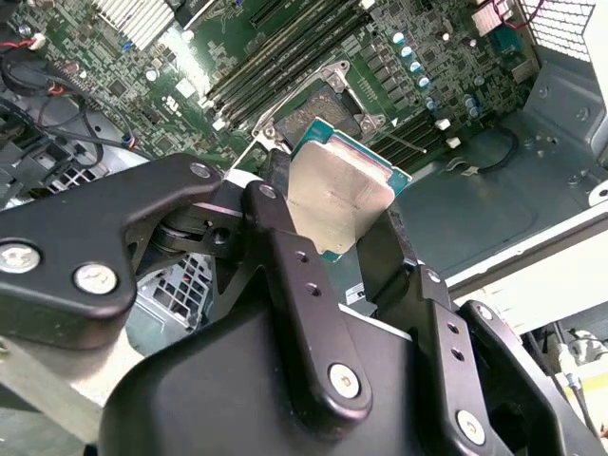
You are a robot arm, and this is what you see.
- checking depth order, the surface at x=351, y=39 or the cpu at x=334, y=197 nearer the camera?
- Of the two, the surface at x=351, y=39 and the cpu at x=334, y=197, the one nearest the camera is the cpu at x=334, y=197.
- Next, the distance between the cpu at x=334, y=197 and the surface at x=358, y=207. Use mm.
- The surface at x=358, y=207 lies at a distance from the cpu at x=334, y=197 of about 11 mm.
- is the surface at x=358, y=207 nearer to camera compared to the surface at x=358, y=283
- Yes
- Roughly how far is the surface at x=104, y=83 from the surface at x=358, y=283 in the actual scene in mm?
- The direct distance between the surface at x=104, y=83 and the surface at x=358, y=283 works out to 270 mm.
